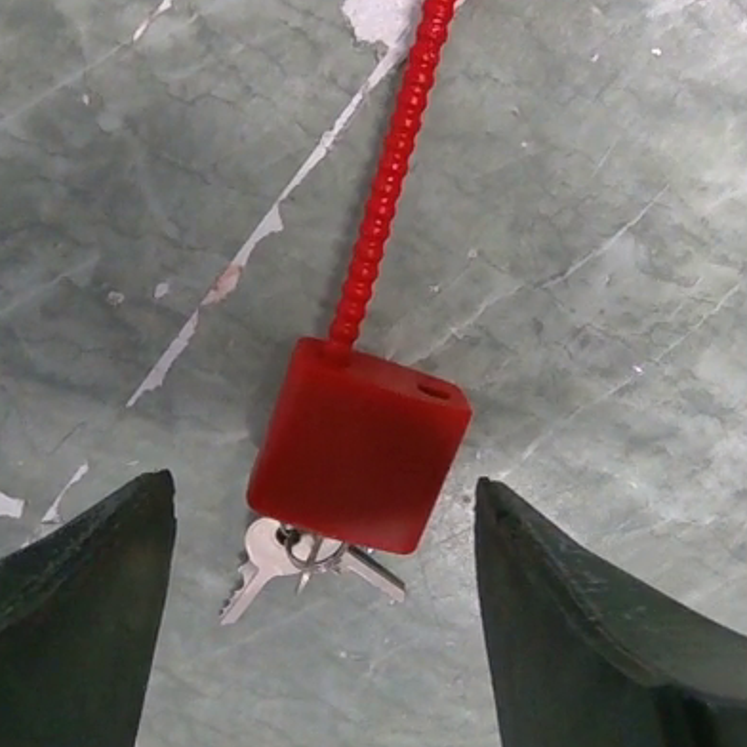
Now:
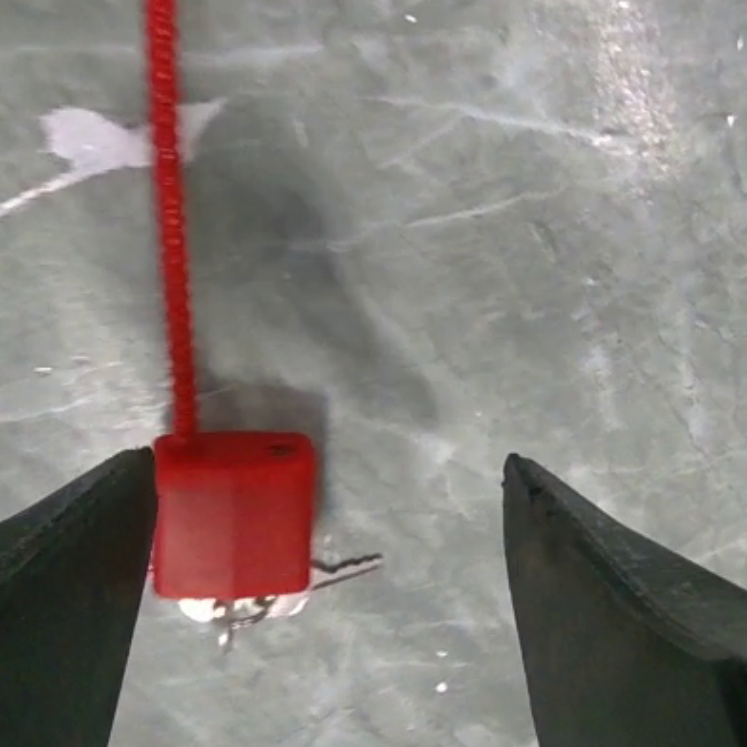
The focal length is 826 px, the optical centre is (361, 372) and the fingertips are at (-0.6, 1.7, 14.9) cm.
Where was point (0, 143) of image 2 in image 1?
[311, 57]
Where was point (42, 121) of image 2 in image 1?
[344, 9]
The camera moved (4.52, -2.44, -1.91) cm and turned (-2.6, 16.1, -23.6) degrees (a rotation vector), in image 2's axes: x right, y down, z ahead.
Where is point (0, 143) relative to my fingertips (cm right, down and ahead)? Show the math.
Same point in image 1: (311, 57)
Lens distortion: small
With the camera's turn undone = (311, 57) rotated by (2.6, -16.1, 23.6) degrees = (221, -40)
Disparity in x = 221 - 0 = 221 px
Pixels from centre = 221 - 361 = -140 px
Depth = (focal length × move right - pixels from centre × move ahead) / disparity = (826 × 4.52 - (-140) × (-1.91)) / 221 = (3733.52 - 267.4) / 221 = 3466.12 / 221 = 15.7 cm
Right of the camera = (x - centre x) × depth / focal length = (0 - 361) × 15.7 / 826 = -6.9 cm
Down from the camera = (y - centre y) × depth / focal length = (143 - 372) × 15.7 / 826 = -4.4 cm
From the fingertips = (right, down, depth) - fingertips = (-6.9, -4.4, 15.7) - (-0.6, 1.7, 14.9) = (-6.3, -6.1, 0.8) cm
Between the fingers? no
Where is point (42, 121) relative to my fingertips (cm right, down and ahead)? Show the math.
Same point in image 1: (344, 9)
Lens distortion: small
With the camera's turn undone = (344, 9) rotated by (2.6, -16.1, 23.6) degrees = (273, -67)
Disparity in x = 273 - 42 = 231 px
Pixels from centre = 273 - 361 = -88 px
Depth = (focal length × move right - pixels from centre × move ahead) / disparity = (826 × 4.52 - (-88) × (-1.91)) / 231 = (3733.52 - 168.08) / 231 = 3565.44 / 231 = 15.4 cm
Right of the camera = (x - centre x) × depth / focal length = (42 - 361) × 15.4 / 826 = -5.9 cm
Down from the camera = (y - centre y) × depth / focal length = (121 - 372) × 15.4 / 826 = -4.7 cm
From the fingertips = (right, down, depth) - fingertips = (-5.9, -4.7, 15.4) - (-0.6, 1.7, 14.9) = (-5.3, -6.4, 0.5) cm
Between the fingers? no
